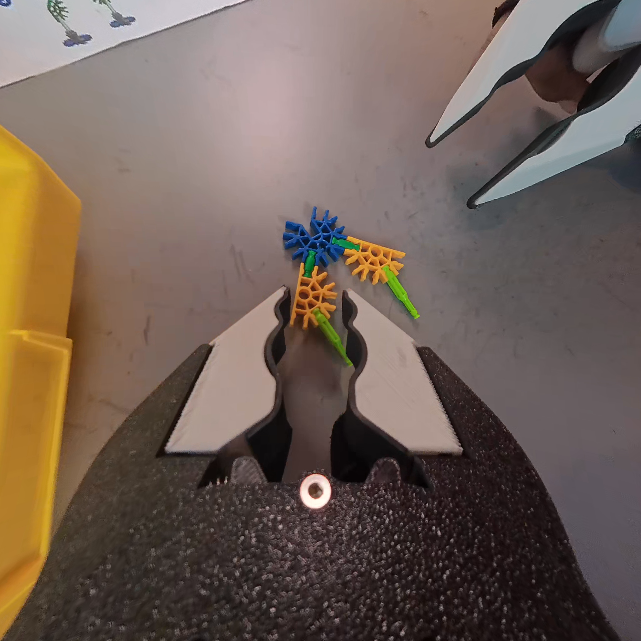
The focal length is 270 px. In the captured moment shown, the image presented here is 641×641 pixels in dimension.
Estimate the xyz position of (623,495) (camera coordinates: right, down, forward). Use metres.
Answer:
(0.188, 0.108, 0.167)

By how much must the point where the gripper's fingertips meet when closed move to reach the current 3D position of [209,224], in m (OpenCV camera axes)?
(-0.064, -0.041, 0.002)

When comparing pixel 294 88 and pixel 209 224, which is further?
pixel 294 88

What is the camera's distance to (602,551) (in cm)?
15.7

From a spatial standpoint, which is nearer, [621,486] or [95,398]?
[95,398]

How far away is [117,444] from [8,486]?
0.055 metres

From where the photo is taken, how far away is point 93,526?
0.164ft

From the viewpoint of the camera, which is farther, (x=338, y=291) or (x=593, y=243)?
(x=593, y=243)

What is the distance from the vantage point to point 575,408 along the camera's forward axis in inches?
6.85

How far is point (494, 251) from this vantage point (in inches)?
7.45

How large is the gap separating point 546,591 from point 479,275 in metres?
0.175

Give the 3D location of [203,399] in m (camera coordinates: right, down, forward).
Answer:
(-0.033, 0.022, 0.075)

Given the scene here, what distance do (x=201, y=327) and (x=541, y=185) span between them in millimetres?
270

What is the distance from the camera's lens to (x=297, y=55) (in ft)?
0.634

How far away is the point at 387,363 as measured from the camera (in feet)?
0.288

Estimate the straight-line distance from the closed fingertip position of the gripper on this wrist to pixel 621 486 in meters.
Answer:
0.222

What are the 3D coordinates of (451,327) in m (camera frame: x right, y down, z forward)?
(0.083, 0.004, 0.170)

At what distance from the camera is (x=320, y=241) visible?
15.9 cm

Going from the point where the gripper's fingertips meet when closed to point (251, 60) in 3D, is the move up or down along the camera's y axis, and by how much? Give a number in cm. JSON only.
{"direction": "up", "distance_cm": 16.4}

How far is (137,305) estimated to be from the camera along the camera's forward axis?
138mm

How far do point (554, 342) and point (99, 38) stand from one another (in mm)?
350

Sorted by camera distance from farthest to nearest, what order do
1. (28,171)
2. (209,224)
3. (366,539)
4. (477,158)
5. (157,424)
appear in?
(477,158) > (209,224) > (28,171) > (157,424) > (366,539)

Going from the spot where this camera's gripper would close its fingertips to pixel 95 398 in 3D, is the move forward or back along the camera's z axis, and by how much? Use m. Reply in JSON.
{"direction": "back", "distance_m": 0.026}

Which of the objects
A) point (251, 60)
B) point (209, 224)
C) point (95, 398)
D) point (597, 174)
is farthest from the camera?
point (597, 174)

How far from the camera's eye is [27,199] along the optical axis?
0.092 meters

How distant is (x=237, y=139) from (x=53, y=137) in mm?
98

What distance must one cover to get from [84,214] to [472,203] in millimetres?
214
